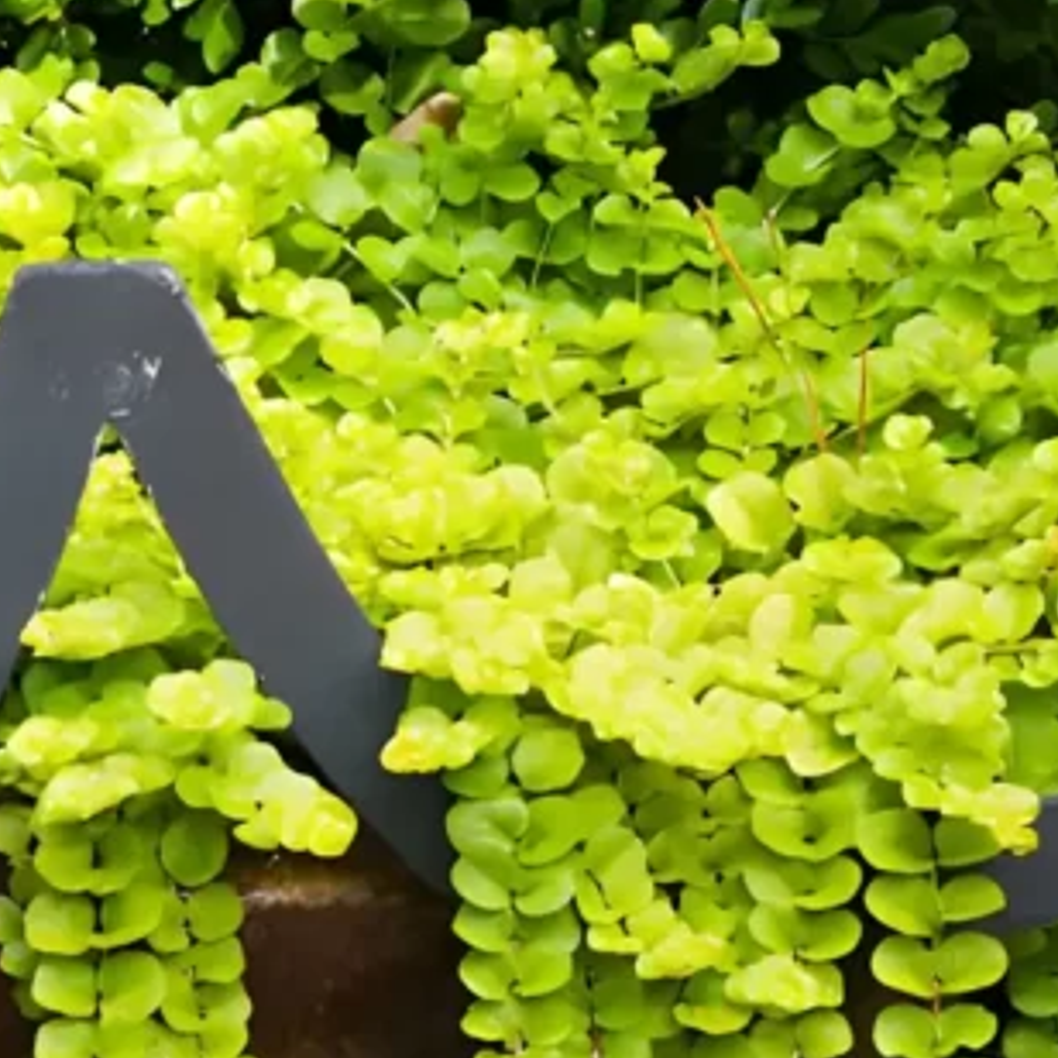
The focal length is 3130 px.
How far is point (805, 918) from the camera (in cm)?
69.9
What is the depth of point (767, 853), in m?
0.70
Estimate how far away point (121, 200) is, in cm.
87.4
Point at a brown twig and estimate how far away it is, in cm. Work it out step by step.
Position in the image: (764, 324)
Opposite edges: (702, 207), (826, 448)
Apparent size = sqrt((826 - 702)**2 + (448 - 207)**2) = 271 px
Actual size ~ 7.1 cm
Depth = focal length * actual size / apparent size = 3130 * 7.1 / 271 = 82.0 cm
